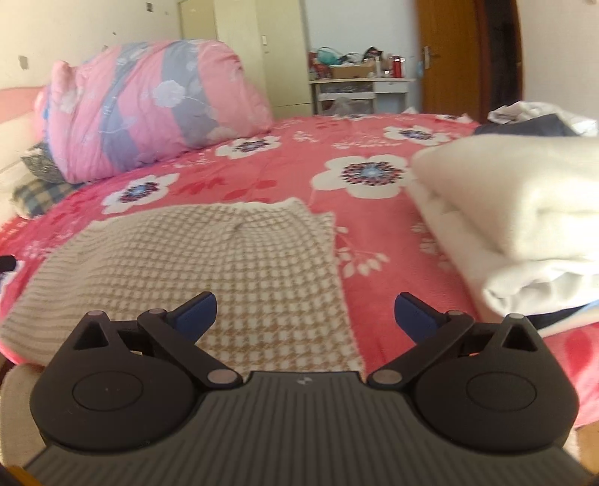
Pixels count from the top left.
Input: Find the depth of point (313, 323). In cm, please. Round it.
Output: 22 centimeters.
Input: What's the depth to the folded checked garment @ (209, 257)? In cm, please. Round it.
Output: 29 centimeters.
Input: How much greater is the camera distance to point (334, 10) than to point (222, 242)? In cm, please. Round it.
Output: 164 centimeters.
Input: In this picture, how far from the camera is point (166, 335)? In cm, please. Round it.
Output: 7 centimeters.
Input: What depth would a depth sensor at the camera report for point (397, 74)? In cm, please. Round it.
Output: 195 centimeters.
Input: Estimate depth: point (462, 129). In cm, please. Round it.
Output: 92 centimeters.
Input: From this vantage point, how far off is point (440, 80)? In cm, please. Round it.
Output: 191 centimeters.
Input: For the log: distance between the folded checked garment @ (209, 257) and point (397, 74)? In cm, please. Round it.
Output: 229 centimeters.
